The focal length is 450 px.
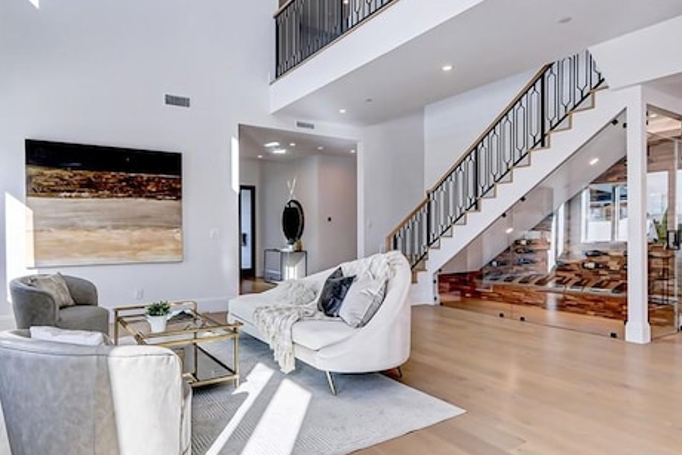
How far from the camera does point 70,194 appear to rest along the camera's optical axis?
17.1 feet

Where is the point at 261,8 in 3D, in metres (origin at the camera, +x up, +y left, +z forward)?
(3.33, 1.22, 6.82)

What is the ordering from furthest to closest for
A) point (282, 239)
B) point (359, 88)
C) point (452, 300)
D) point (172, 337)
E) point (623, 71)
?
point (282, 239) > point (452, 300) > point (359, 88) > point (623, 71) > point (172, 337)

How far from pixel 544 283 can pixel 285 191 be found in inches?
231

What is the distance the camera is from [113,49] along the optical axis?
562cm

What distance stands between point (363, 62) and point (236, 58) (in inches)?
97.5

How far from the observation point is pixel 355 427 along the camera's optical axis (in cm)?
269

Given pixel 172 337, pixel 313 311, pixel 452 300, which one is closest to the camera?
pixel 172 337

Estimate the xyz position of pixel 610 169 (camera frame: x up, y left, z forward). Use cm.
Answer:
(68, -315, 550)

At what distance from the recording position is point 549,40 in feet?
14.6

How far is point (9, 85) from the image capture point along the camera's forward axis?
4.95m

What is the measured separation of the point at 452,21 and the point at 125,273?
473cm

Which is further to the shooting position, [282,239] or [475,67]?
[282,239]

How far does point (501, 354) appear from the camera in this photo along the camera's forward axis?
430cm

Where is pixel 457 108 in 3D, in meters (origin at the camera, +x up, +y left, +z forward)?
(2.20, -2.14, 8.52)

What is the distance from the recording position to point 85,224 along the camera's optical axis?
209 inches

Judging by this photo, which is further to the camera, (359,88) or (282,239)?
(282,239)

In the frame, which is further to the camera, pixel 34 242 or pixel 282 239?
pixel 282 239

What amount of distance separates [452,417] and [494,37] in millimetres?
3400

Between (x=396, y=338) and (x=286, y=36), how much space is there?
524 centimetres

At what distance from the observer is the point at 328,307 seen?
13.0 ft

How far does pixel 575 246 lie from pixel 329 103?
387 centimetres

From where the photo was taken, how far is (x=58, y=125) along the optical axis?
206 inches
